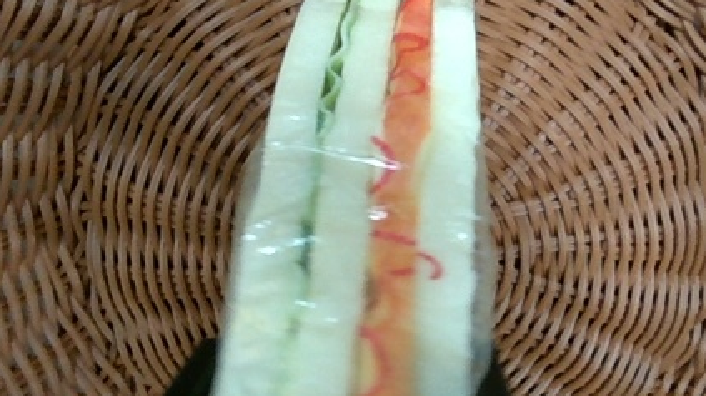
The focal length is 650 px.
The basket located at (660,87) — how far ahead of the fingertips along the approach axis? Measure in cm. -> 5.5 cm or so.
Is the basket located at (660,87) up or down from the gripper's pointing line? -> Shift up.
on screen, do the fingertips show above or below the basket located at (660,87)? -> The fingertips appear below the basket located at (660,87) in the photo.
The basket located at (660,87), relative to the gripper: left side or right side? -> Right for the basket located at (660,87).
